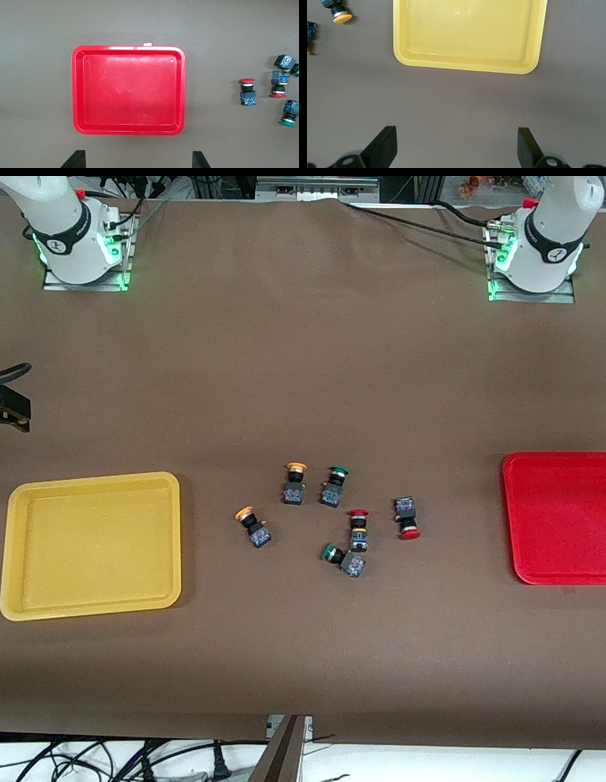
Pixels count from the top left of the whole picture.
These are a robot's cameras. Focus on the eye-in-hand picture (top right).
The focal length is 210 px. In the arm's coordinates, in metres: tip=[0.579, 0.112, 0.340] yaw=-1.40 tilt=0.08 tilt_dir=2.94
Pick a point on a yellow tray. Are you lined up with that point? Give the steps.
Yellow tray: pixel (468, 8)
Going straight down, the gripper lands at: (470, 55)
Offset right in the picture ~ -0.003 m
Offset up in the picture ~ 0.110 m
Picture right, in the arm's axes = (cos(yaw), sin(yaw)) = (cos(-1.40), sin(-1.40)) = (0.170, -0.985)
Picture up, in the arm's axes = (-sin(yaw), cos(yaw)) = (0.985, 0.170)
Move = offset right * picture right + offset up * picture up = -0.003 * (0.170, -0.985) + 0.110 * (0.985, 0.170) = (0.108, 0.022) m
Target = tip + move = (0.579, 0.112) + (0.108, 0.022) = (0.687, 0.134) m
Distance to move = sqrt(0.108**2 + 0.022**2) = 0.110 m
Lined up (within 0.02 m)? 0.110 >= 0.02, so no
